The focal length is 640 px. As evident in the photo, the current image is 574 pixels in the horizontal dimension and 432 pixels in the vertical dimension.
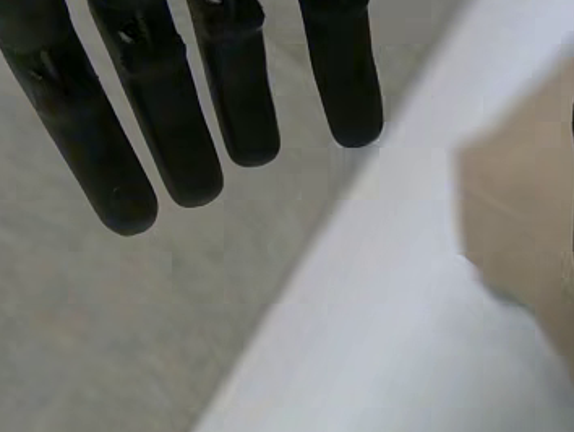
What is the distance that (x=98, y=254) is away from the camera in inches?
22.52

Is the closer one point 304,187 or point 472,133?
point 472,133

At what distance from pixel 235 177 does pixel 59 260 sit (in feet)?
0.566

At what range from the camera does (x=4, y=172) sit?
553 millimetres

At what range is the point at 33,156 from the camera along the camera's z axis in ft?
1.834

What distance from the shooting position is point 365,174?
2.010 ft

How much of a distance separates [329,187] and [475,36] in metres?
0.191

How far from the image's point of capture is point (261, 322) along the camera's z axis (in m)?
0.608

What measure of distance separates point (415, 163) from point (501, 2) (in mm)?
178

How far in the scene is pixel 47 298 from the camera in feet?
1.840

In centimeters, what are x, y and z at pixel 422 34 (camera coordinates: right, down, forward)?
(13.8, -18.2, 65.6)

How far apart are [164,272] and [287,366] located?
0.518 feet

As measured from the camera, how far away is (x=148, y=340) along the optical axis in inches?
22.95

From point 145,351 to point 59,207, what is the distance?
0.148 metres

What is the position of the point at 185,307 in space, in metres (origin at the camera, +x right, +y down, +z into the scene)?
(-0.093, 0.086, 0.592)

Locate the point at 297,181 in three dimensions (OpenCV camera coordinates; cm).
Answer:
(1.1, -3.2, 62.1)

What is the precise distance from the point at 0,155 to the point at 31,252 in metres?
0.084

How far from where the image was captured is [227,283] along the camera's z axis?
0.603 m

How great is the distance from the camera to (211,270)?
0.599 m
